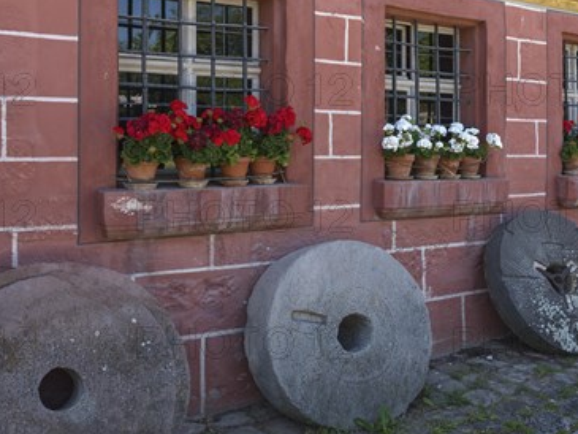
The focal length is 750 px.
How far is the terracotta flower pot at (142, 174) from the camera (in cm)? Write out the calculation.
Opposite edges: (122, 169), (158, 169)
Actual span ≈ 18.6 cm
Span in the image = 158 − 122 = 36 px
Distance = focal length × actual span ÷ span in the image = 750 × 18.6 ÷ 36 = 387.5 cm
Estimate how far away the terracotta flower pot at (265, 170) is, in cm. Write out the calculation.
Opposite edges: (263, 156), (263, 184)
Actual span ≈ 16.0 cm
Span in the image = 184 − 156 = 28 px
Distance = focal length × actual span ÷ span in the image = 750 × 16.0 ÷ 28 = 428.6 cm
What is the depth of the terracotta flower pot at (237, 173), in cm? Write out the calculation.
Opposite edges: (219, 171), (248, 171)
Actual span ≈ 16.1 cm
Span in the image = 248 − 219 = 29 px
Distance = focal length × actual span ÷ span in the image = 750 × 16.1 ÷ 29 = 416.4 cm
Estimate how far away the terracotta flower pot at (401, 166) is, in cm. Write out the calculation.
Opposite edges: (384, 159), (415, 159)
Actual span ≈ 20.1 cm
Span in the image = 415 − 384 = 31 px
Distance = focal length × actual span ÷ span in the image = 750 × 20.1 ÷ 31 = 486.3 cm
